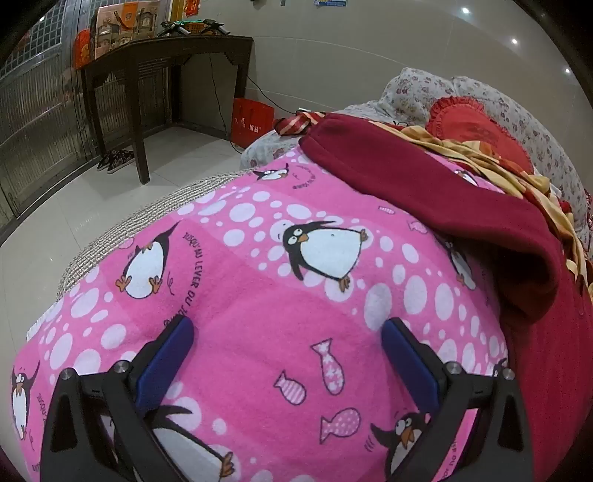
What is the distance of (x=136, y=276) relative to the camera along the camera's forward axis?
0.361ft

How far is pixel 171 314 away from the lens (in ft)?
0.314

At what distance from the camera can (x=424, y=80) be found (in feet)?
1.726

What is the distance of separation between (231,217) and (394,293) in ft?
0.373

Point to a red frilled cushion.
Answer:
(478,126)

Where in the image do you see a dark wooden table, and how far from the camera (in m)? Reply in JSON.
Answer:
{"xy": [133, 92], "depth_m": 0.644}

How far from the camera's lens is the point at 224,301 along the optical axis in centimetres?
10.3

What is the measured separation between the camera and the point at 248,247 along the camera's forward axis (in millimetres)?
130

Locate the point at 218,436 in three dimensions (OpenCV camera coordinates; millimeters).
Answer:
(-25, 67, 61)

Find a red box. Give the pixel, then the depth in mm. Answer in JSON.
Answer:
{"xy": [250, 122], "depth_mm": 1236}

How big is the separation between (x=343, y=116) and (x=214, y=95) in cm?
161.4

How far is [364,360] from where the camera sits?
0.089m

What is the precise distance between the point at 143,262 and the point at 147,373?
0.253ft

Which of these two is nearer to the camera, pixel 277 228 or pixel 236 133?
pixel 277 228

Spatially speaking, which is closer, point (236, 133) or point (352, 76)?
point (352, 76)

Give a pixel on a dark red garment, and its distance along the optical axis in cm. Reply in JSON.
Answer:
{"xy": [463, 208], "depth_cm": 16.1}

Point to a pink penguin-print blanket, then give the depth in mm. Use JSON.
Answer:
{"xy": [259, 297], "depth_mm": 106}

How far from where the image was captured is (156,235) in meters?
0.134

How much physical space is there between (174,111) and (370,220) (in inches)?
86.90

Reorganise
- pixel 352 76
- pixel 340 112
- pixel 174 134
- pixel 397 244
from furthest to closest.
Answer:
pixel 174 134 > pixel 352 76 > pixel 340 112 > pixel 397 244

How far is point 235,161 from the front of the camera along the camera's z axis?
49.72 inches

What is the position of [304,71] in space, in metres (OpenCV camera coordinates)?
(0.104, -1.045, 0.996)
